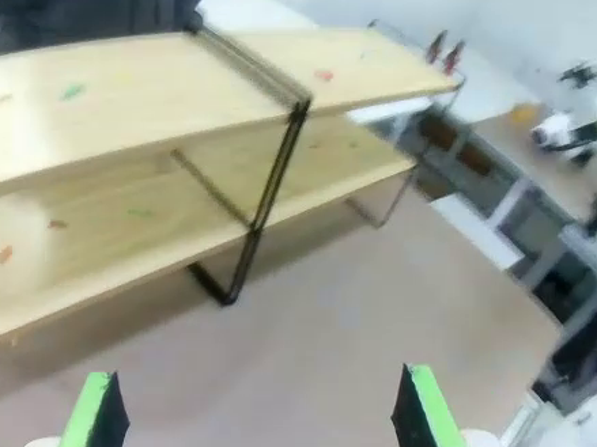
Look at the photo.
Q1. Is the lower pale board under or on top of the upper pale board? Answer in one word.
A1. Under

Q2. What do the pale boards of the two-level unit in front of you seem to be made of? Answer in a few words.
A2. Light-coloured wood.

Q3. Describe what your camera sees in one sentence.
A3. Between two green-tipped gripper fingers is a blurry, tilted view of a two-level light wooden unit with dark metal supports and small coloured marks on its boards, with a cluttered white and tan area in the background.

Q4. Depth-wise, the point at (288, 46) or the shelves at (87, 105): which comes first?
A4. the shelves at (87, 105)

